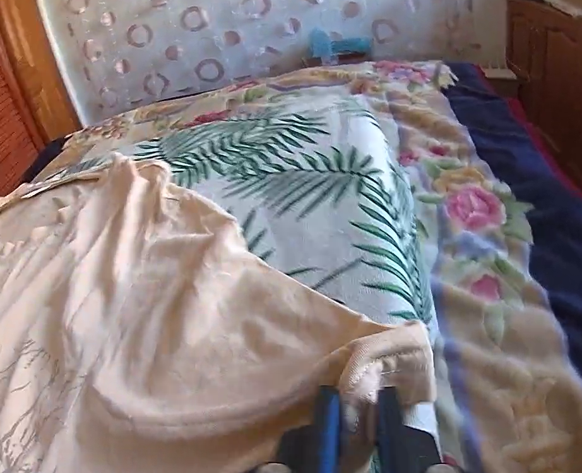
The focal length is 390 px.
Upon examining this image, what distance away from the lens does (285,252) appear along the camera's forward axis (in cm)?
20.4

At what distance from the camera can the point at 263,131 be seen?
0.323m

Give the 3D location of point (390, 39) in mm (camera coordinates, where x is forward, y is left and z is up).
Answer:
(1717, -442, 994)

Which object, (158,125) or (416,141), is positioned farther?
(158,125)

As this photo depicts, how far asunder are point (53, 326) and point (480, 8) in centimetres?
206.6

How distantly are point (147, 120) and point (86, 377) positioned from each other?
49.92 inches

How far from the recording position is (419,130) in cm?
82.9

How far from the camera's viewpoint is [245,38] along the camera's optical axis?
1.811 meters

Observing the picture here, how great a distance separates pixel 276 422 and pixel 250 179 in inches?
6.99

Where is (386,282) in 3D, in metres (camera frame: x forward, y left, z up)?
(0.185, -0.046, -0.022)

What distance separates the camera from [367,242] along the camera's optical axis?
0.207 metres

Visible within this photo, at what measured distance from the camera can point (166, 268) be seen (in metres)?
0.215

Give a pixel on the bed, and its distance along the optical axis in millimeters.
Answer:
(295, 172), 265 millimeters

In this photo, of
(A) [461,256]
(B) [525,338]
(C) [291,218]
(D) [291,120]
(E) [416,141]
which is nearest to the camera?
(C) [291,218]

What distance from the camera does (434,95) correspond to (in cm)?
98.1

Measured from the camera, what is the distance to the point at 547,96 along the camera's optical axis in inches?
51.59

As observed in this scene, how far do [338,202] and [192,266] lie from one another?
93 millimetres

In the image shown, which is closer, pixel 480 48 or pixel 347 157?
pixel 347 157
